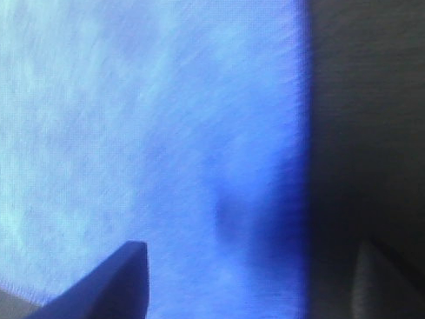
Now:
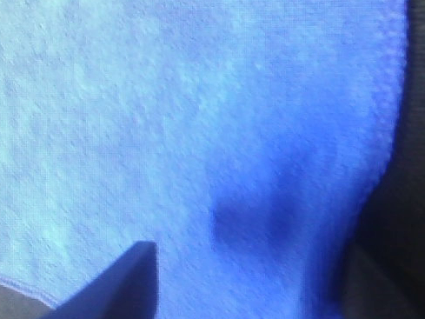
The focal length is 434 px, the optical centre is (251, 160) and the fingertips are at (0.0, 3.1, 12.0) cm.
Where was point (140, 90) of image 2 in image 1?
[82, 85]
